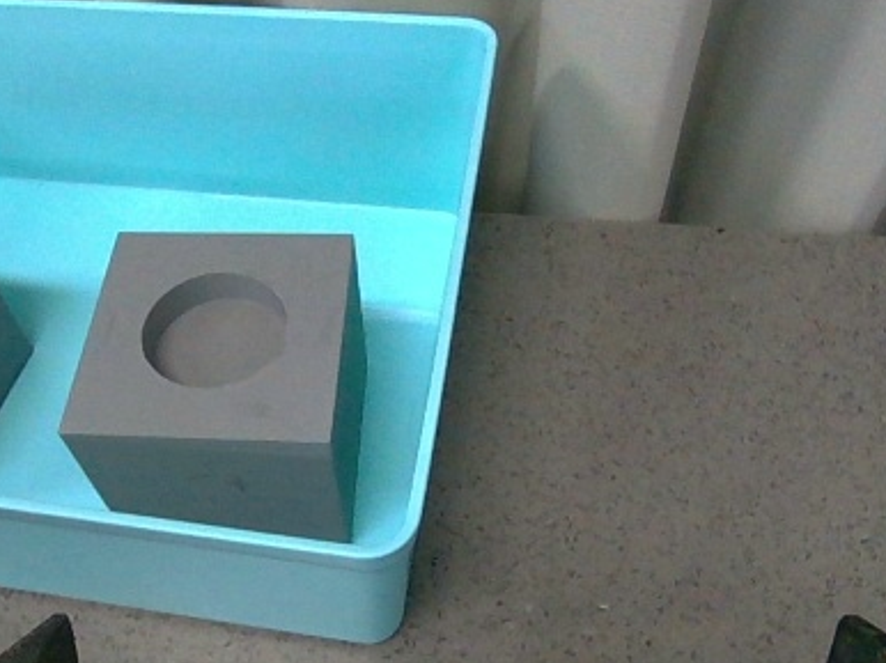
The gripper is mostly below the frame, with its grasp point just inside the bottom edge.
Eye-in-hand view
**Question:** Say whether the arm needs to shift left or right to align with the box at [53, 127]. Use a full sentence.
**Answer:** Relative to the gripper, the box at [53, 127] is on the left.

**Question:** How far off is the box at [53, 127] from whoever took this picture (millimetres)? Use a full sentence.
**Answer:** From the lens, the box at [53, 127] is about 442 millimetres away.

